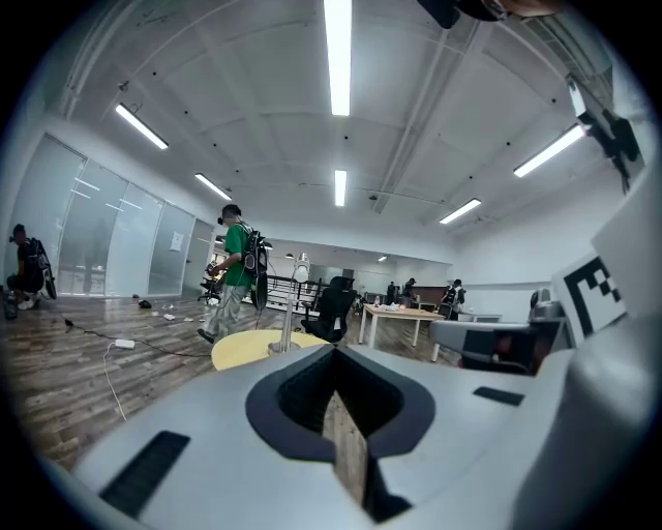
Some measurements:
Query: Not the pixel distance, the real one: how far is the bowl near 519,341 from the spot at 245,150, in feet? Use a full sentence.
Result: I can't tell, because I don't see any bowl.
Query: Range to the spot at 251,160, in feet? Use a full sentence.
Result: The photo places the spot at 251,160 at a depth of 10.5 ft.
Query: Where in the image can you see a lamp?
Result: 287,314
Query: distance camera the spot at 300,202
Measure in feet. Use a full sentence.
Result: In camera coordinates, the spot at 300,202 has a depth of 15.4 ft.
